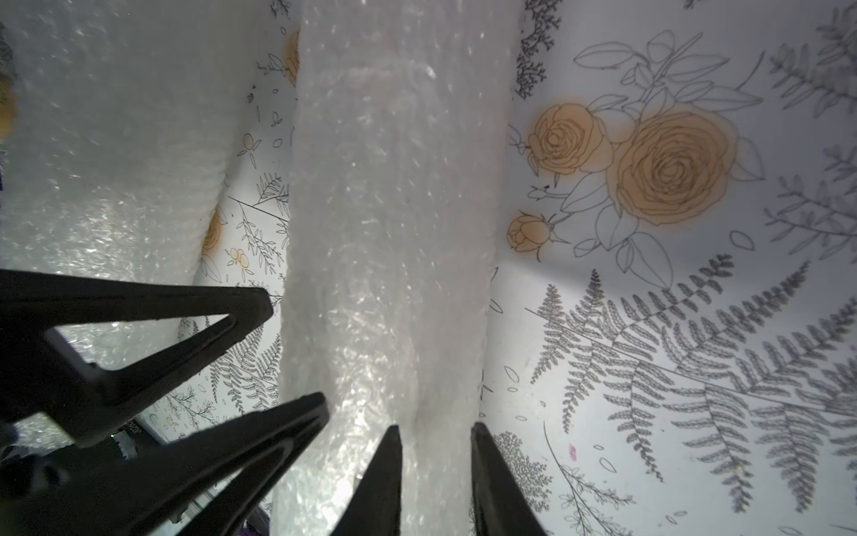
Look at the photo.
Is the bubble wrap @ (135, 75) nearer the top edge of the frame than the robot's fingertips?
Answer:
yes
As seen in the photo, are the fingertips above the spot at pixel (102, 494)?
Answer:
yes
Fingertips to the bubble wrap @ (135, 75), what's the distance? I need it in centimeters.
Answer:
19.4
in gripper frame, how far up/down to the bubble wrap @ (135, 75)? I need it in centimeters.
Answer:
up by 10.1
